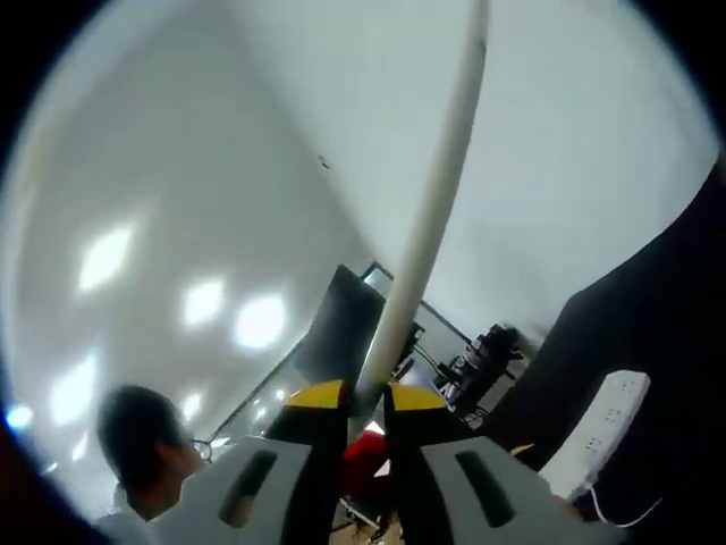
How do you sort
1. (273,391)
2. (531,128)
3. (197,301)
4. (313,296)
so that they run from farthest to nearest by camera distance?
(273,391)
(313,296)
(197,301)
(531,128)

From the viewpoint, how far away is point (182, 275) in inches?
58.47

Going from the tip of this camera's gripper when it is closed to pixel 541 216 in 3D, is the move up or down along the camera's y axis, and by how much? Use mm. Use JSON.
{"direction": "up", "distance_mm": 239}

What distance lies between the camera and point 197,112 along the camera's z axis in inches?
37.05

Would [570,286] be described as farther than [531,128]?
Yes

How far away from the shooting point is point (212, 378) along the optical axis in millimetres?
2303

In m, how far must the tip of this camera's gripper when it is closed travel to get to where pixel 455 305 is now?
2.100

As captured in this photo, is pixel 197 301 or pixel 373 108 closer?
pixel 373 108

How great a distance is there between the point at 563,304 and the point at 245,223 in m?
2.058

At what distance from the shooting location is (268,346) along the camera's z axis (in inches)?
104.91

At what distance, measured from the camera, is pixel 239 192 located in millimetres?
1495

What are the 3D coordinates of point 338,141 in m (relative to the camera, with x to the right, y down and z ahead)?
(-0.159, -0.806, 1.266)

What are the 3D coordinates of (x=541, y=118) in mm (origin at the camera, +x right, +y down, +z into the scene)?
(401, -358, 340)

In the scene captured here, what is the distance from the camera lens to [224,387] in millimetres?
2525

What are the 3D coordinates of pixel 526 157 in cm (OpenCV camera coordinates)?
(42.5, -31.3, 46.6)

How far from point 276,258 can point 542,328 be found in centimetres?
210.6

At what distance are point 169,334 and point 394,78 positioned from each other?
2.462m

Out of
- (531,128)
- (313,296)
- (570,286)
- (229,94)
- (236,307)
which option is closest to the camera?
(531,128)

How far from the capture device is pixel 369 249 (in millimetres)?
2904

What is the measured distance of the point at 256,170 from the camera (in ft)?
4.882

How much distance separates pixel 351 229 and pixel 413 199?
136.8 centimetres

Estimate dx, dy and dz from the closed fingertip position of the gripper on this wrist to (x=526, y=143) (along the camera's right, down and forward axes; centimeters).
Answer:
(39.7, -39.0, 30.5)

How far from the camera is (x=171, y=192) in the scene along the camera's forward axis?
1.121m

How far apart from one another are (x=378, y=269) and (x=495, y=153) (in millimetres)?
2641

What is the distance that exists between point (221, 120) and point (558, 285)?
201.0 centimetres

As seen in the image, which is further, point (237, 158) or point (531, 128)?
point (237, 158)

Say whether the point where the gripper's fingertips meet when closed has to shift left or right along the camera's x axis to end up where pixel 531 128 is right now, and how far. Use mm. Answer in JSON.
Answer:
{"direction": "right", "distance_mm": 386}
